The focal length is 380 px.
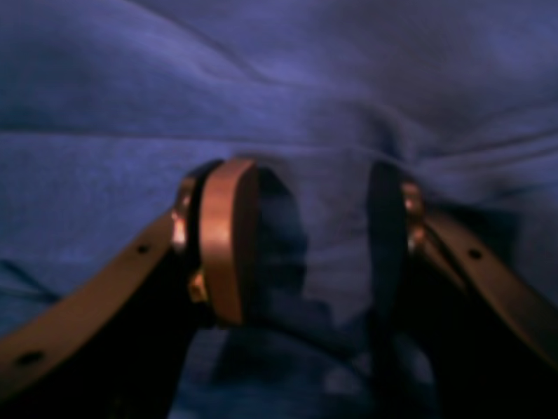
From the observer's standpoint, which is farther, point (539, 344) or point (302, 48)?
point (302, 48)

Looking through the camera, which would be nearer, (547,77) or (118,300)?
(118,300)

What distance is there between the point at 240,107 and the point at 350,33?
0.129 ft

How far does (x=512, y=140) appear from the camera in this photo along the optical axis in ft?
0.317

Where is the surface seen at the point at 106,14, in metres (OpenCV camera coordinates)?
(-0.057, -0.065, 0.134)

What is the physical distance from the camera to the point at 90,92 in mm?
141

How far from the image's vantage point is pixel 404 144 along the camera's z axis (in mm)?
106

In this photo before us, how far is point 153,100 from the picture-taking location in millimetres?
133

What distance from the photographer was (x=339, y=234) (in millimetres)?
116

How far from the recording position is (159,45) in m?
0.129

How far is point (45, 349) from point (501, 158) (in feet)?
0.348

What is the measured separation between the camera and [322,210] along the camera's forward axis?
118mm

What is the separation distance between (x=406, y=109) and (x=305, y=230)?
0.152ft

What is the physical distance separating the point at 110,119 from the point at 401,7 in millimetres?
102

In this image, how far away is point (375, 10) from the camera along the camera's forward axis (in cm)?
10.7

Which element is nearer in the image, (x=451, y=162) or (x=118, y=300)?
(x=118, y=300)

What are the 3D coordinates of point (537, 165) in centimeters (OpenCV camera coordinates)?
(6.7, -1.1, 9.4)
